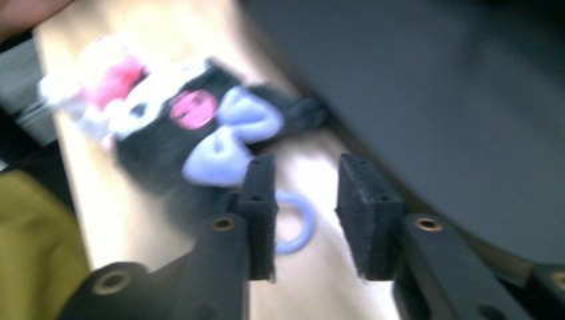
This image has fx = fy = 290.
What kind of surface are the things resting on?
A light, wood-coloured surface
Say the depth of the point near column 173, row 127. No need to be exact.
Roughly 5 in.
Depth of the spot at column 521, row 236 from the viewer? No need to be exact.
Roughly 5 in from the viewpoint.
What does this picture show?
A blurry view past two dark gripper fingers shows a dark plush-looking item with a light blue bow and a pink button-like piece, next to a light blue ring.
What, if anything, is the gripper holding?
The gripper's fingers are open and hold nothing.
